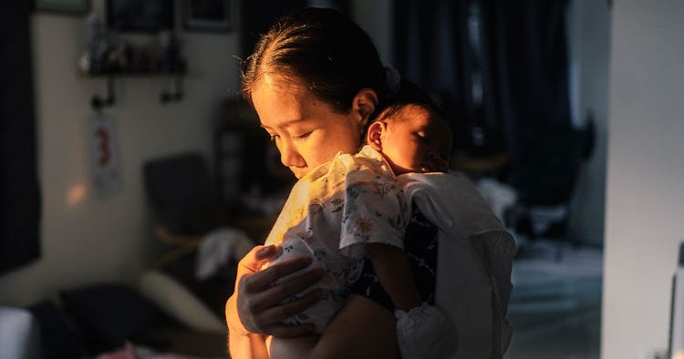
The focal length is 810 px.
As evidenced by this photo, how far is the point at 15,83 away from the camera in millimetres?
3566

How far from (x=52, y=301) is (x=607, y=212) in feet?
8.38

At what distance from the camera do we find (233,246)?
4.49 m

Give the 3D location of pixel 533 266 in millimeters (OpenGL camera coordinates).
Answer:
(1477, -673, -6234)

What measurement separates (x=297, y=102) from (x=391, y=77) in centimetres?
17

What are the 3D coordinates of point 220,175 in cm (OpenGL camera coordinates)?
(-83, 3, -550)

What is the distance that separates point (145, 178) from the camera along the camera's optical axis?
4.75 meters

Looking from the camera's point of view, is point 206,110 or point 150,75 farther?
point 206,110

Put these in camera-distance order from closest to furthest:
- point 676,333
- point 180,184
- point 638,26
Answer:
1. point 676,333
2. point 638,26
3. point 180,184

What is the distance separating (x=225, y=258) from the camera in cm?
445

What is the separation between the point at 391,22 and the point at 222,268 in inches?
139

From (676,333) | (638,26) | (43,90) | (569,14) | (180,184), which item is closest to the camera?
(676,333)

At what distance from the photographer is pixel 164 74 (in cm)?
464

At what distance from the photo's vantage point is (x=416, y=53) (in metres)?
7.23

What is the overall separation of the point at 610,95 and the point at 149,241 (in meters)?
3.03

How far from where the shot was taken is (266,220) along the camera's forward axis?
4840 millimetres

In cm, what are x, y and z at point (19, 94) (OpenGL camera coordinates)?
(-144, 38, -360)

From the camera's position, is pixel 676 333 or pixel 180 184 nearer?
pixel 676 333

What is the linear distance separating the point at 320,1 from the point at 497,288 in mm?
5732

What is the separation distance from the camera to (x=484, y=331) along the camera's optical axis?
1027 mm

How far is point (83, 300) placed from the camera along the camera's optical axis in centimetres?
394

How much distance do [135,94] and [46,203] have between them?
0.96 m

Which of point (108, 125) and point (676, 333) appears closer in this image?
point (676, 333)
